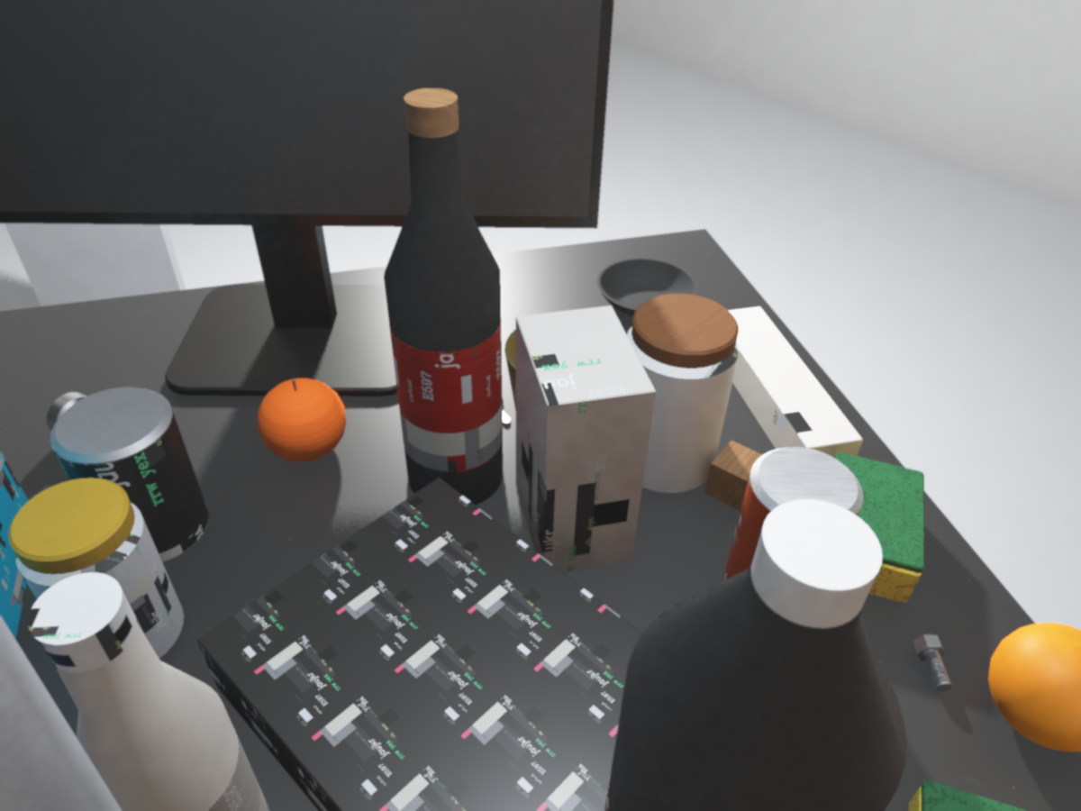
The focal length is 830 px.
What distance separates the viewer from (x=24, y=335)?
2.600 ft

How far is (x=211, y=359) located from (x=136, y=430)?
0.757 ft

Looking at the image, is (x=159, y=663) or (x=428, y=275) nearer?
(x=159, y=663)

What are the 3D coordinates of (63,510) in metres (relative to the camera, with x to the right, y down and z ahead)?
(-0.271, 0.060, 0.472)

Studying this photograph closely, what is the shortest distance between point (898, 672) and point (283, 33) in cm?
61.7

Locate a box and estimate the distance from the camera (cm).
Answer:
(786, 391), 69.1 cm

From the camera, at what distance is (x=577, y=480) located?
1.746 ft

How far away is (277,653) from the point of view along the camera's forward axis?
478mm

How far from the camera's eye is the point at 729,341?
1.874ft

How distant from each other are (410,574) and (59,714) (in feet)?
1.16

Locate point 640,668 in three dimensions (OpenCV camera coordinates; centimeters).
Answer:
(3.2, 8.4, 26.5)

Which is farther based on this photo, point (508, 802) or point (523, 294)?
point (523, 294)

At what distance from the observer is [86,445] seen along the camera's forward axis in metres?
0.52

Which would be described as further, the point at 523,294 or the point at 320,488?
the point at 523,294

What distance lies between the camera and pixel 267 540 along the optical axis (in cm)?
60.9

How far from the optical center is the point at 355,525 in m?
0.62

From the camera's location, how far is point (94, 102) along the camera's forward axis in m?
0.64

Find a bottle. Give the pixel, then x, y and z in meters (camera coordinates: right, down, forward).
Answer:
(140, 706), at (-0.151, 0.114, 0.313)

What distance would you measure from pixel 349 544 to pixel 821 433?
36.9 centimetres
